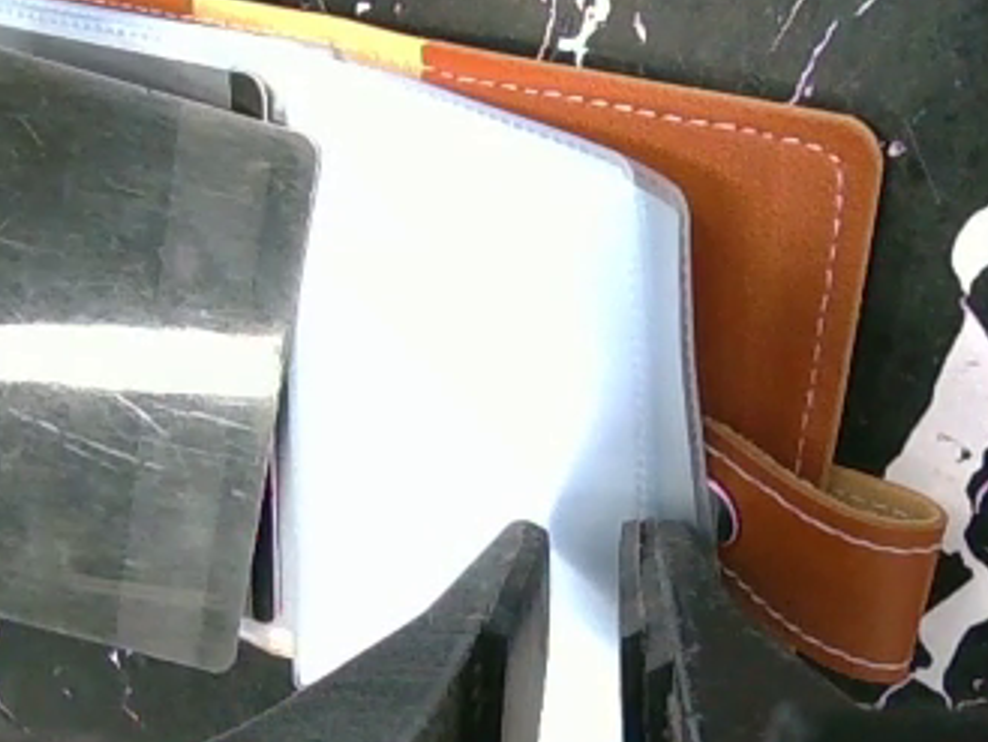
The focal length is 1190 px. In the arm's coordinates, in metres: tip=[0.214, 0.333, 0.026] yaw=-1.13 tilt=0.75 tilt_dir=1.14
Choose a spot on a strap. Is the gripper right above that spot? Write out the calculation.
Strap: pixel (830, 563)
Where the gripper would land: (601, 528)
Error right in the picture ≈ 0.031 m
Error up in the picture ≈ 0.003 m
Picture right, in the arm's axes = (cos(yaw), sin(yaw)) = (cos(-1.13), sin(-1.13)) = (0.427, -0.904)
Picture up, in the arm's axes = (-sin(yaw), cos(yaw)) = (0.904, 0.427)
Move = error right × picture right + error up × picture up = 0.031 × (0.427, -0.904) + 0.003 × (0.904, 0.427) = (0.016, -0.027) m
Target = tip + move = (0.214, 0.333) + (0.016, -0.027) = (0.230, 0.306) m
Length of the move = √(0.016² + (-0.027)²) = 0.031 m
Lined up (within 0.02 m)? 0.031 ≥ 0.02, so no
